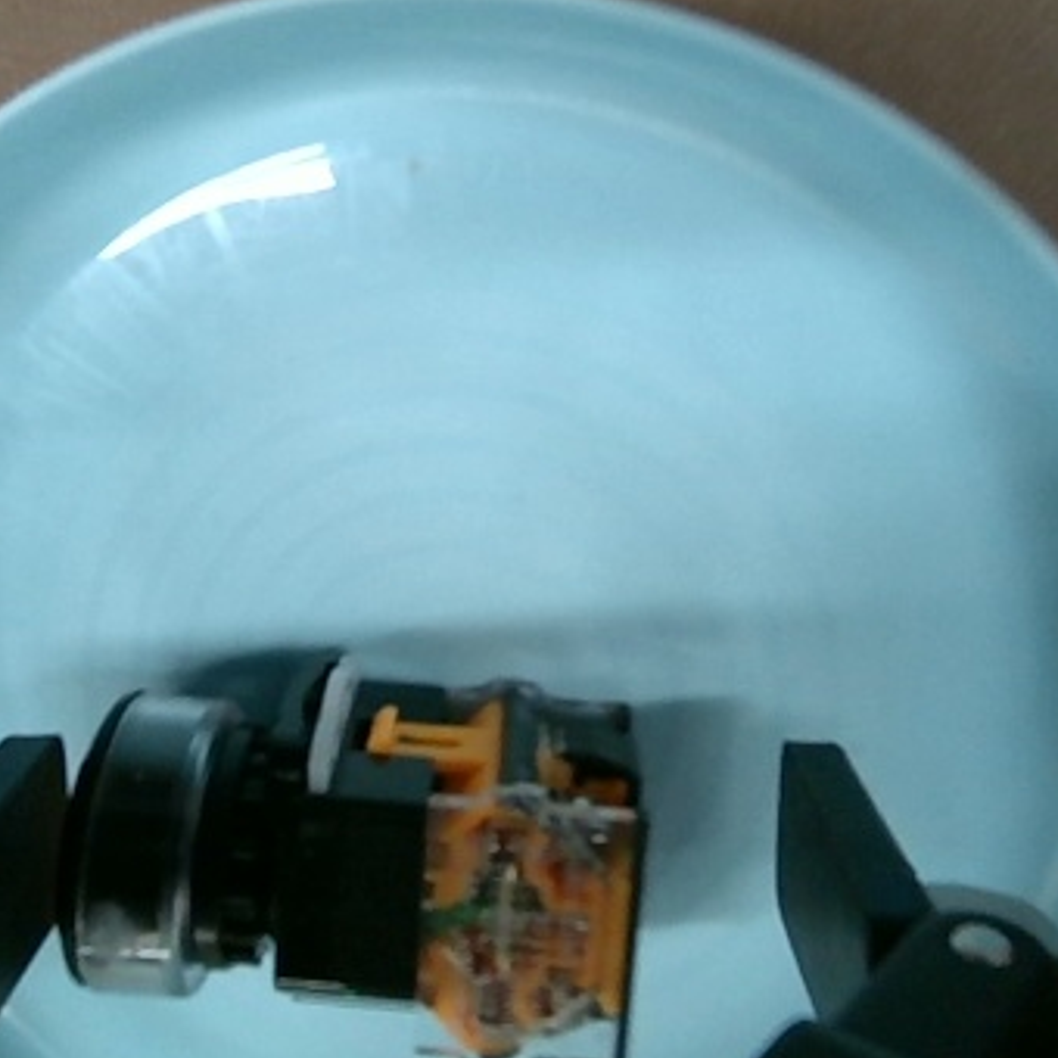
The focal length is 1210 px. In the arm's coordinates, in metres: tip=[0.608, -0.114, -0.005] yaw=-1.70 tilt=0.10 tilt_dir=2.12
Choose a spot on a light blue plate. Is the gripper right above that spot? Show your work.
Light blue plate: pixel (465, 331)
Going straight down, the gripper lands at: (422, 808)
Error right in the picture ≈ 0.008 m
Error up in the picture ≈ 0.066 m
Picture right, in the arm's axes = (cos(yaw), sin(yaw)) = (cos(-1.70), sin(-1.70)) = (-0.129, -0.992)
Picture up, in the arm's axes = (-sin(yaw), cos(yaw)) = (0.992, -0.129)
Move = error right × picture right + error up × picture up = 0.008 × (-0.129, -0.992) + 0.066 × (0.992, -0.129) = (0.064, -0.016) m
Goal = tip + move = (0.608, -0.114) + (0.064, -0.016) = (0.672, -0.130) m
Length of the move = √(0.064² + (-0.016)²) = 0.066 m
Lined up (within 0.02 m)? 0.066 ≥ 0.02, so no
